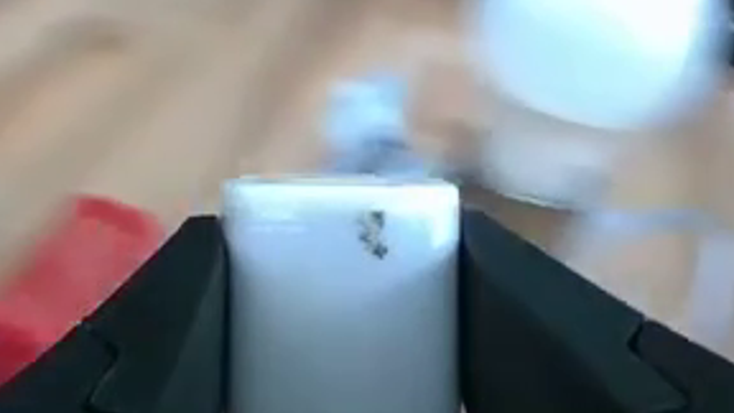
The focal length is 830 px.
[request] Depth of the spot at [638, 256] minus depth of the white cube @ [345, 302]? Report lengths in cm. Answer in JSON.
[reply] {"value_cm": 26.0}
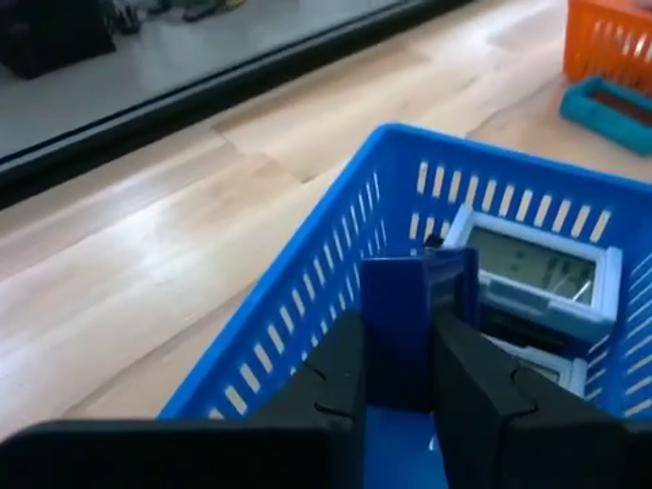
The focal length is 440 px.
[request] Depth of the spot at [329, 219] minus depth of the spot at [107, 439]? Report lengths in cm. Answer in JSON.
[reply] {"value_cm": 11.4}
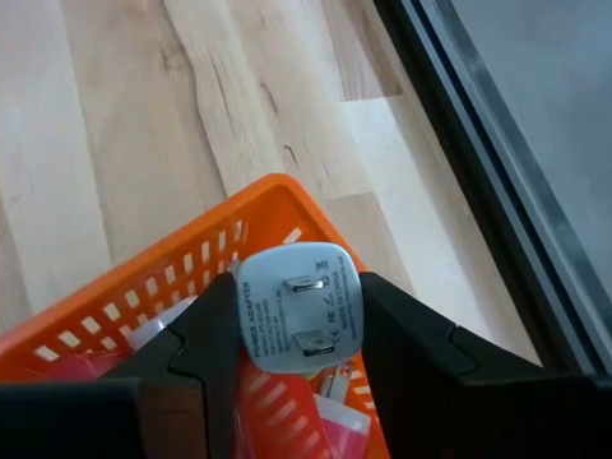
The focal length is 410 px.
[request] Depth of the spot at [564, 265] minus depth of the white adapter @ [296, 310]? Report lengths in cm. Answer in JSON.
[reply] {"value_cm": 12.7}
